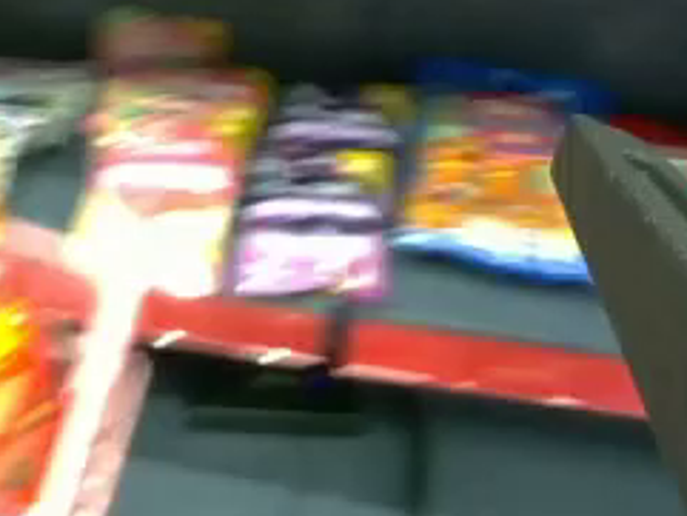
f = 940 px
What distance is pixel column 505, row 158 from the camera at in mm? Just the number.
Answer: 807
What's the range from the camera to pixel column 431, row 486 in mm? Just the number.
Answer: 1090
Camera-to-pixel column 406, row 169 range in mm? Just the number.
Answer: 797
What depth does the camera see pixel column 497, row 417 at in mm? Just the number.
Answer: 1145
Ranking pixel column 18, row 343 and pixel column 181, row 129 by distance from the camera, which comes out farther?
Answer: pixel column 181, row 129
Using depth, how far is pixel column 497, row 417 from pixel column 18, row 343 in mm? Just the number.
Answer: 812
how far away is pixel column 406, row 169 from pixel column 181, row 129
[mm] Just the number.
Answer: 191
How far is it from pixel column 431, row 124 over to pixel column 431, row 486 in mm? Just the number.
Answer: 453
